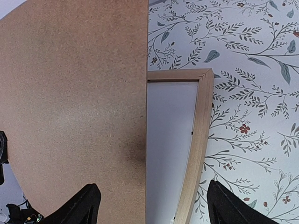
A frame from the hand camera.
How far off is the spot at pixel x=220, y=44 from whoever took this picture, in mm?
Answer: 247mm
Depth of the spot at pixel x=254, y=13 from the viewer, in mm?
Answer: 218mm
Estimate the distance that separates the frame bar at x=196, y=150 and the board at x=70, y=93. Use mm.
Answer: 170mm
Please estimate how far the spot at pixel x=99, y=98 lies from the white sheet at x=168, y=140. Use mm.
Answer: 148mm
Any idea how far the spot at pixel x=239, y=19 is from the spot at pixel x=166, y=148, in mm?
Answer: 271mm
